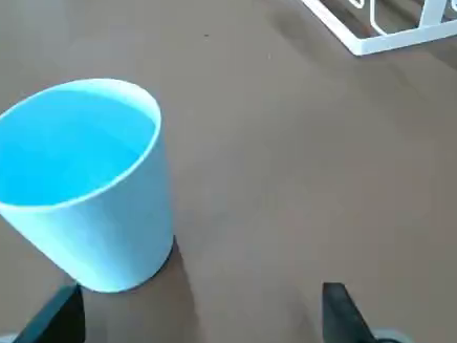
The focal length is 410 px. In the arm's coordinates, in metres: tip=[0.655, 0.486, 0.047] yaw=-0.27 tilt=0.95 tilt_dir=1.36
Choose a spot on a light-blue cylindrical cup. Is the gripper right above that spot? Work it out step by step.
Light-blue cylindrical cup: at (70, 164)
Where the gripper would land: (218, 330)
Gap right in the picture ~ -0.071 m
Gap up in the picture ~ 0.066 m
Picture right, in the arm's axes = (cos(yaw), sin(yaw)) = (cos(-0.27), sin(-0.27)) = (0.964, -0.267)
Picture up, in the arm's axes = (-sin(yaw), cos(yaw)) = (0.267, 0.964)
Move = gap right * picture right + gap up * picture up = -0.071 * (0.964, -0.267) + 0.066 * (0.267, 0.964) = (-0.051, 0.083) m
Goal = tip + move = (0.655, 0.486) + (-0.051, 0.083) = (0.604, 0.569) m
Distance to move = sqrt((-0.051)**2 + 0.083**2) = 0.097 m
Lined up (within 0.02 m)? 0.097 >= 0.02, so no
